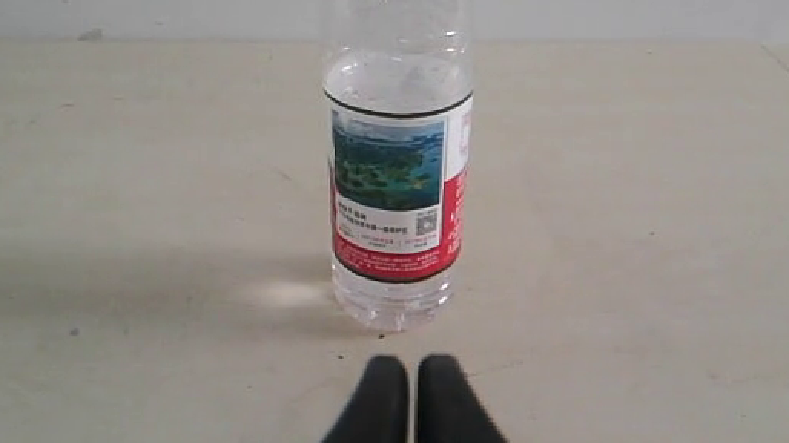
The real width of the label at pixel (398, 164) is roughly 6 cm.
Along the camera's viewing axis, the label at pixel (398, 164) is 32 cm out.
